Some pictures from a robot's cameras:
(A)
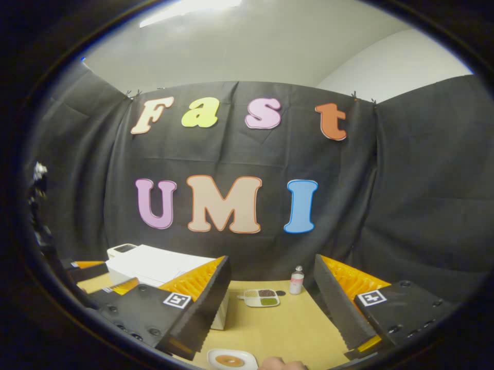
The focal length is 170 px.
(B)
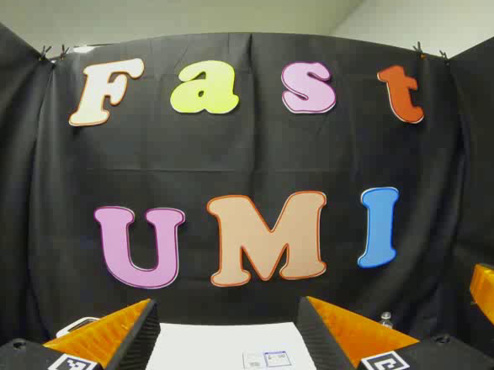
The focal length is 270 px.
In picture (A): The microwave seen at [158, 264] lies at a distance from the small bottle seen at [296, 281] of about 58.3 cm.
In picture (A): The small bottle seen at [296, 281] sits 60.3 cm from the camera.
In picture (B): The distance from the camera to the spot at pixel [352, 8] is 165.3 cm.
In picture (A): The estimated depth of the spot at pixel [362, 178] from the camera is 74.9 cm.
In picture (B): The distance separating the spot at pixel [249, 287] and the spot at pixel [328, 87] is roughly 78.1 cm.
